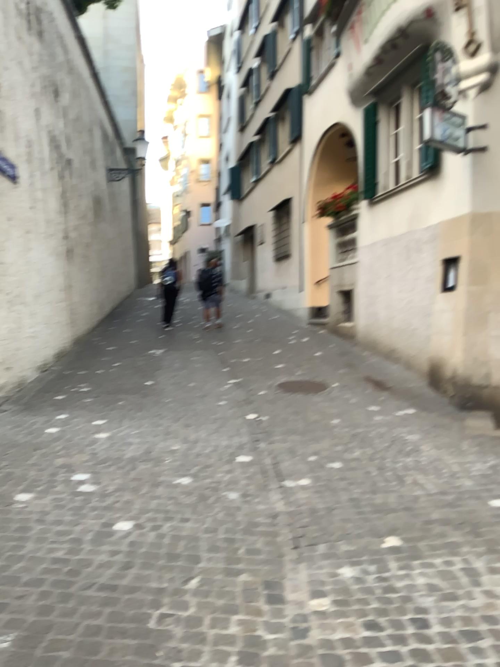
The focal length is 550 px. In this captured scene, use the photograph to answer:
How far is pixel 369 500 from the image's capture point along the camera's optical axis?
3.70 metres

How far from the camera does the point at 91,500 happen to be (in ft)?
11.5

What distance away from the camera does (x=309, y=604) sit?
2.44 m

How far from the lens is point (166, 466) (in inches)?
170

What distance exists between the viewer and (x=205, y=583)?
8.48 ft

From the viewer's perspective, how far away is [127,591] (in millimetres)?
2482

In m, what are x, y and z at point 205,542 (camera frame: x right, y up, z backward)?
(-0.24, -1.18, -3.03)

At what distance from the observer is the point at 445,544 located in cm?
302

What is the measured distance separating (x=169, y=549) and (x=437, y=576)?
4.45 ft

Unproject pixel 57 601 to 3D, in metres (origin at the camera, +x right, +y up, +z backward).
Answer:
(-0.82, -1.18, -2.36)

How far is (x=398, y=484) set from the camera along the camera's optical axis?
13.1ft

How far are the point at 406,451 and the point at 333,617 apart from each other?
271 cm

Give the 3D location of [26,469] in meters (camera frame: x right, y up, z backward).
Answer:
(-1.62, -1.04, -4.00)

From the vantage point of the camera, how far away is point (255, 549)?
117 inches
